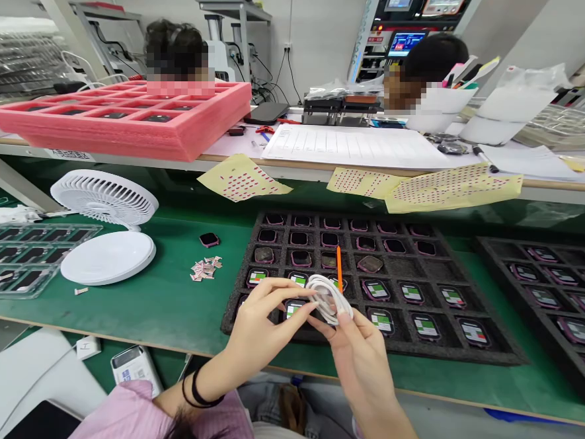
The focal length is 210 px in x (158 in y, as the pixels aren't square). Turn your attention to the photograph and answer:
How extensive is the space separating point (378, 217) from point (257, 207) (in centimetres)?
54.3

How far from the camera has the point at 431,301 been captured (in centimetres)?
39.5

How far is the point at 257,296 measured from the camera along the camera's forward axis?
232mm

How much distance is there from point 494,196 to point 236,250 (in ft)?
1.618

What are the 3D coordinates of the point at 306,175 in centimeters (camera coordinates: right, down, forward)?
(2.4, -10.4, 38.2)

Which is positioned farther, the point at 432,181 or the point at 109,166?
the point at 109,166

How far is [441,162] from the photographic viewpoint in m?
0.357

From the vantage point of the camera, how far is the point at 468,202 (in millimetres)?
399

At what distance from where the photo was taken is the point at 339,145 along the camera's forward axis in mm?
403

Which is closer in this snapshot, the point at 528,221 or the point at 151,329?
the point at 151,329

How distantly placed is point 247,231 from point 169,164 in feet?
0.859

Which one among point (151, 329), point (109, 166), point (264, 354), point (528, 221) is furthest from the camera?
point (528, 221)

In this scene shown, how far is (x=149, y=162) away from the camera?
39.8 cm

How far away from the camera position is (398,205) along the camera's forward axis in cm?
42.4

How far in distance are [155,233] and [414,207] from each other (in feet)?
1.942

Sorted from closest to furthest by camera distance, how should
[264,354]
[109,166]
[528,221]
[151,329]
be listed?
[264,354] → [151,329] → [109,166] → [528,221]

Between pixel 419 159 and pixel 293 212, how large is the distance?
0.294 meters

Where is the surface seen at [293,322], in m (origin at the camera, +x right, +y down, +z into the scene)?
(0.000, 0.144, 0.219)

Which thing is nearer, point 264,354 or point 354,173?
point 264,354

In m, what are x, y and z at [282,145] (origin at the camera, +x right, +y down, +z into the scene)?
(-0.019, -0.177, 0.386)

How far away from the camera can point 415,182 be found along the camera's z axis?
369 millimetres

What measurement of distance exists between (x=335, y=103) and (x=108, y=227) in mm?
676

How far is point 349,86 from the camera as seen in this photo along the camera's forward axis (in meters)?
0.463
